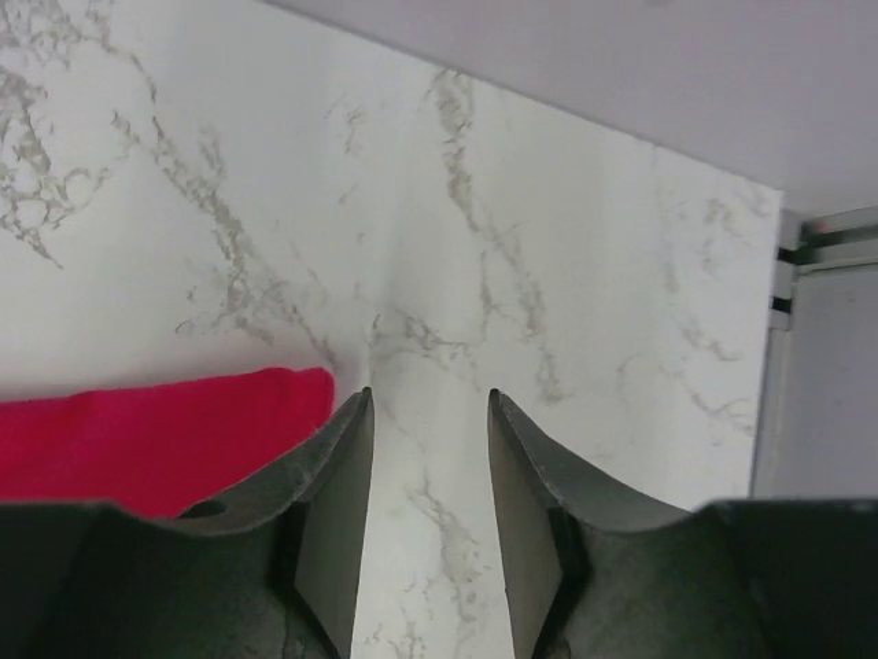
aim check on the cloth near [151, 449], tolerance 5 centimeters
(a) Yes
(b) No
b
